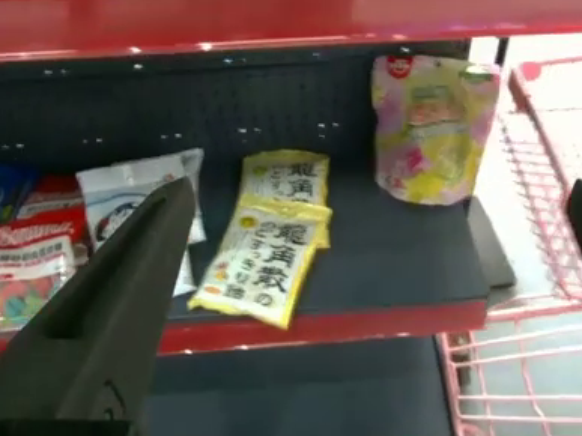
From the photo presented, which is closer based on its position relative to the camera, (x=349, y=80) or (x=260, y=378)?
(x=349, y=80)

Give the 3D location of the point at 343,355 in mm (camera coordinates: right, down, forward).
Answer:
(107, 277, 991)

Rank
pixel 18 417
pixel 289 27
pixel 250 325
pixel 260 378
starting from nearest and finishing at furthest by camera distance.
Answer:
1. pixel 18 417
2. pixel 289 27
3. pixel 250 325
4. pixel 260 378

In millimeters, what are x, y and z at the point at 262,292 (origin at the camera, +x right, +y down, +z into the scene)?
(-34, 93, 622)

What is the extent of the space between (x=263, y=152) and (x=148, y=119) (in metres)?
0.179

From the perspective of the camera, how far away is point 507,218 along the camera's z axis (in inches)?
51.23

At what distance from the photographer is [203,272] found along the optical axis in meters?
0.670

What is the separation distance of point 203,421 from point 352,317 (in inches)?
18.19

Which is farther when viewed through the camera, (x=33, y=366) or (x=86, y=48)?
(x=86, y=48)

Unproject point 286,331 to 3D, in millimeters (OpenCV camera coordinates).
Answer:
(-4, 143, 628)

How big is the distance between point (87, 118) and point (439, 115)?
512mm

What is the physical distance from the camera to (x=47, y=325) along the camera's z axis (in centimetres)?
8.4

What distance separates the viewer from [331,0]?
30.9cm

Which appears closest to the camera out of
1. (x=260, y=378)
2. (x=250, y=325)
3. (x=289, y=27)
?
(x=289, y=27)

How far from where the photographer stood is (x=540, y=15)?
30.7 cm

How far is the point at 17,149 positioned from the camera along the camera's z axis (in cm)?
81.1

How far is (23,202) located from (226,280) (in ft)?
1.199

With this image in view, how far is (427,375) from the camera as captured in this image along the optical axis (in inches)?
37.24

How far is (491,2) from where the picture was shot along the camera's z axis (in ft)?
1.002

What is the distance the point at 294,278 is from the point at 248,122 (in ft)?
0.887

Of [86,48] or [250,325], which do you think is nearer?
[86,48]

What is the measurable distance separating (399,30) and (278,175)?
45.5cm

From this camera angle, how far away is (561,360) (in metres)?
1.001
